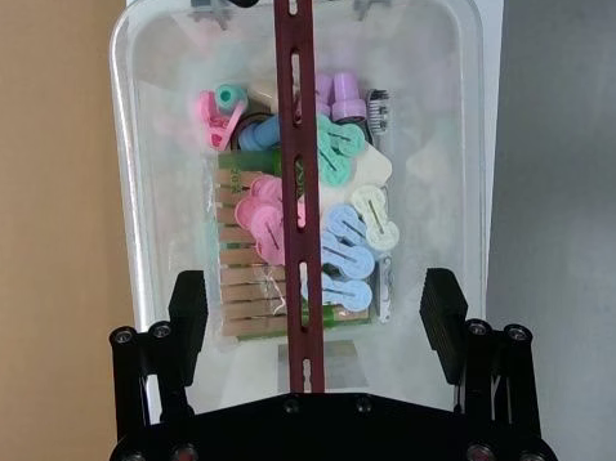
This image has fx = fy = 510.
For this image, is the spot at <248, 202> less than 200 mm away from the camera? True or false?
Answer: false
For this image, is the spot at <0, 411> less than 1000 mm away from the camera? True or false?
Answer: true
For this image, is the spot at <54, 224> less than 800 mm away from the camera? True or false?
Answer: true
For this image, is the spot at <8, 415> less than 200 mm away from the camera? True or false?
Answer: false
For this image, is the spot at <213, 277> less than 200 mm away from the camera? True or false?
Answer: false
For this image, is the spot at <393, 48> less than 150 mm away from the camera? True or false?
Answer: false
